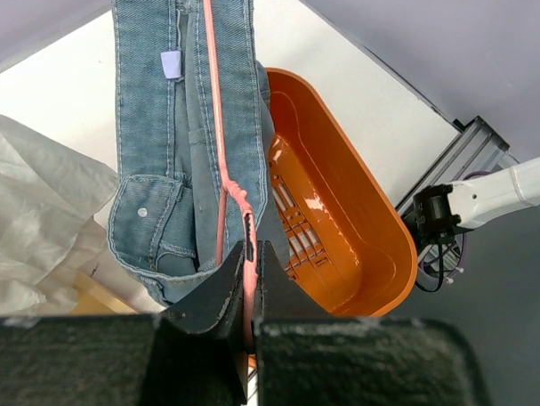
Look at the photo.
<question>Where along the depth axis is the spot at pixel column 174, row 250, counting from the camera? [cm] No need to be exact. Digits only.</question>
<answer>27</answer>
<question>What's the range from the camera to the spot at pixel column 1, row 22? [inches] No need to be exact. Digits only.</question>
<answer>25</answer>
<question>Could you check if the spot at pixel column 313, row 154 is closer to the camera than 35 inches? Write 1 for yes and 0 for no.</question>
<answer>1</answer>
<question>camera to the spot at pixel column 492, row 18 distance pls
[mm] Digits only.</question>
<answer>608</answer>
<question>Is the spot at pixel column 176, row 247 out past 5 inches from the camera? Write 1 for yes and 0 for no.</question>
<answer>1</answer>
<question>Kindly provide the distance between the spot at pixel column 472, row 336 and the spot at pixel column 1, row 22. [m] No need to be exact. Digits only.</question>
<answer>1.01</answer>
